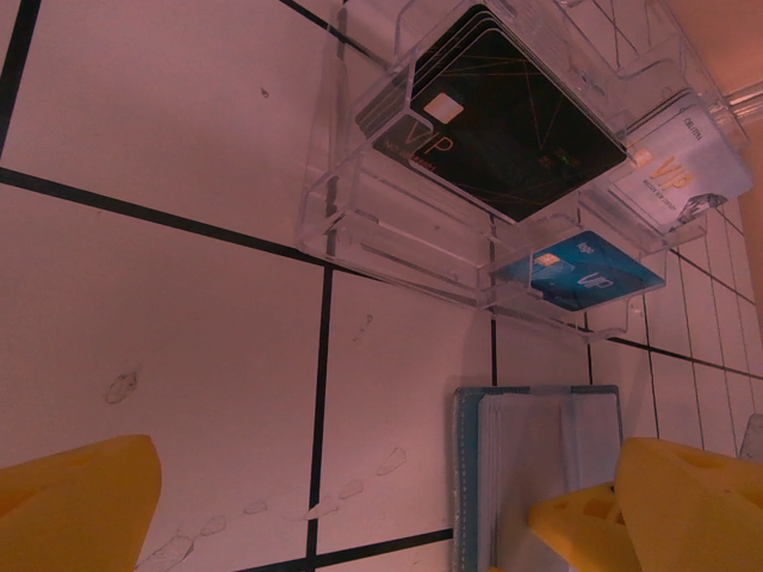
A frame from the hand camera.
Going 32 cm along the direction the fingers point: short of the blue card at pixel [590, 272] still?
No
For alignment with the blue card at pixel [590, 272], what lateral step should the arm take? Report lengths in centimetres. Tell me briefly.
From here, 10.2 cm to the right.
